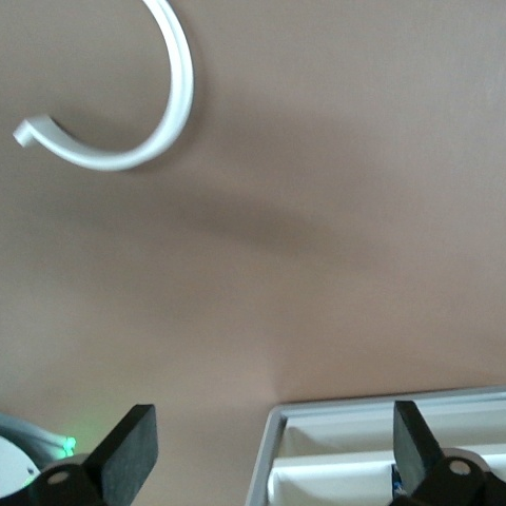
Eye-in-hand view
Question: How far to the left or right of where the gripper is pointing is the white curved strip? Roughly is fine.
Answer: 9 inches to the left

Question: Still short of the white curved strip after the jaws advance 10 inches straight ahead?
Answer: no

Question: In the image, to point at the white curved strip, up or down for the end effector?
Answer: up

